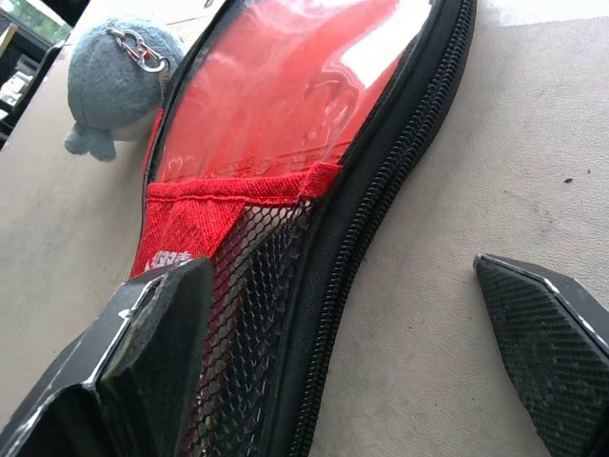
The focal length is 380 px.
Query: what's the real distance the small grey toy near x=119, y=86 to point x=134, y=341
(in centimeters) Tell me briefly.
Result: The Euclidean distance from the small grey toy near x=119, y=86 to point x=134, y=341 measures 20.0cm.
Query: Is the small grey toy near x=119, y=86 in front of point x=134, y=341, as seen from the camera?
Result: No
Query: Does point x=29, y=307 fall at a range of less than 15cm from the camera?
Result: No
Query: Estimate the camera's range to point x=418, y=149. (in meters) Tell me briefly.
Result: Point x=418, y=149 is at a depth of 0.114m.
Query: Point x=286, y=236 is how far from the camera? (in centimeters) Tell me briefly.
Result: The z-distance from the camera to point x=286, y=236 is 11.0cm.
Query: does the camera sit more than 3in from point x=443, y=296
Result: Yes
